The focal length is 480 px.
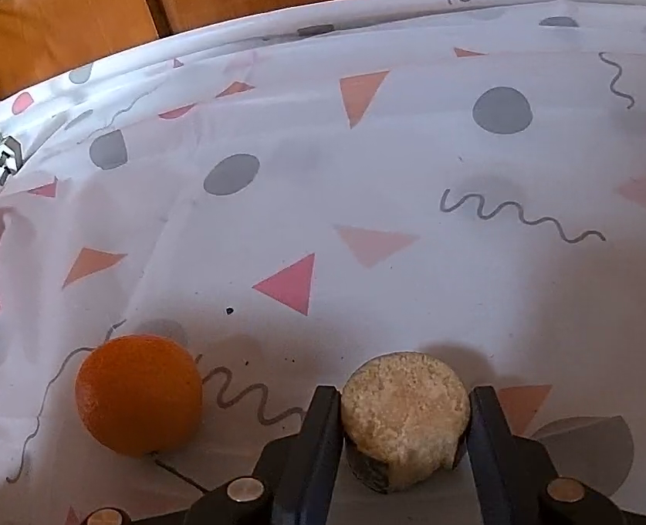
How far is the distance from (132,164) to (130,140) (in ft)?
0.050

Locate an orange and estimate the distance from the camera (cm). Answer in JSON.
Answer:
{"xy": [140, 404], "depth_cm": 12.5}

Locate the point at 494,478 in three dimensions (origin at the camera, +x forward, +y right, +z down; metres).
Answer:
(0.083, 0.033, 0.043)

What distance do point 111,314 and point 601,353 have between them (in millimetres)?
191

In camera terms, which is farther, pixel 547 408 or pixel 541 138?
pixel 541 138

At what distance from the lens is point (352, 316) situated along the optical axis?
164 millimetres

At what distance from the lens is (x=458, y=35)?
0.970 feet

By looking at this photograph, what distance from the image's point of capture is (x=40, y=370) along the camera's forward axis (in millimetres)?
179

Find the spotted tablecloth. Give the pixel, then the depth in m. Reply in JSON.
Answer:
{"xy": [568, 228], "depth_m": 0.166}

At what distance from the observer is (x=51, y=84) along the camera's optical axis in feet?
1.283

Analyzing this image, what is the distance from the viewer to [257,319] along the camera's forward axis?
17.3cm

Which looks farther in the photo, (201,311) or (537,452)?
(201,311)

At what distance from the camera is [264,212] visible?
0.216 metres

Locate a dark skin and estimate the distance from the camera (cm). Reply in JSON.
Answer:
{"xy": [404, 418], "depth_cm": 10.7}

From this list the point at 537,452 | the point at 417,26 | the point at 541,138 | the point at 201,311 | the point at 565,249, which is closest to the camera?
the point at 537,452

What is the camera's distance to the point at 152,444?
127mm

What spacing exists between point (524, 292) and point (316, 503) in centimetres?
10.4

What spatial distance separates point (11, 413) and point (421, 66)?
0.833 ft

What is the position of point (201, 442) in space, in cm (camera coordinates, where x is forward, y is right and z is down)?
(14.1, -4.0, 5.6)

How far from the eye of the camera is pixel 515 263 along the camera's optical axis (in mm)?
162
